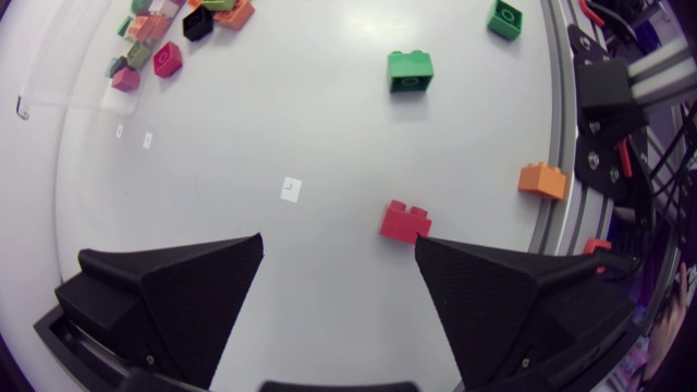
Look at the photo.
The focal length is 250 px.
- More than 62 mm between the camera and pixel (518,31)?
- Yep.
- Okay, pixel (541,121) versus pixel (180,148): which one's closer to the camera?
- Pixel (541,121).
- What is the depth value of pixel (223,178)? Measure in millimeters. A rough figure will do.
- 210 mm.
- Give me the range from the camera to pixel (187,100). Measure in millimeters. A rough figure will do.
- 220 mm.
